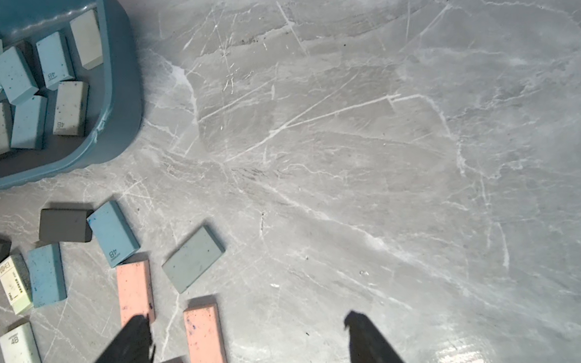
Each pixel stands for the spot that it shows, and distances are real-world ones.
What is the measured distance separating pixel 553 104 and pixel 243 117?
0.216 metres

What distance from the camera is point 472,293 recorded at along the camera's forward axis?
252 mm

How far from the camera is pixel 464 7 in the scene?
0.843 ft

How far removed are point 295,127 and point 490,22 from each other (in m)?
0.157

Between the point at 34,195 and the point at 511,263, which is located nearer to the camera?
the point at 511,263

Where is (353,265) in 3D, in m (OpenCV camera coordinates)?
(0.043, 0.054, 0.259)

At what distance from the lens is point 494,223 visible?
0.252 meters

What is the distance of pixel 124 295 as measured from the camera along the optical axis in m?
0.262

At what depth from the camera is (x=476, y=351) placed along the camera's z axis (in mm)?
251

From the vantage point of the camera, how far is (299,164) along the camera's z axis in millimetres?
264

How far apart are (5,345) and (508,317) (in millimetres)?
377

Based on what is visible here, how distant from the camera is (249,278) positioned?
10.41 inches

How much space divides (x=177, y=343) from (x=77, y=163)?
14.8cm

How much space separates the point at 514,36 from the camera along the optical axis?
0.833ft

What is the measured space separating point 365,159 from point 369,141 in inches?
0.50

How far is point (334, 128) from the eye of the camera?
0.861ft

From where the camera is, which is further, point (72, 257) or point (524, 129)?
point (72, 257)

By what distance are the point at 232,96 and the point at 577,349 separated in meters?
0.275

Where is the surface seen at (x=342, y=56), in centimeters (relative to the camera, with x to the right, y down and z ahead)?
(3.9, -9.1, 26.4)

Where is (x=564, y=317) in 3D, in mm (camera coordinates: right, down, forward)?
(169, 77, 247)

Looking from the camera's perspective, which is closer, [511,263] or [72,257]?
[511,263]
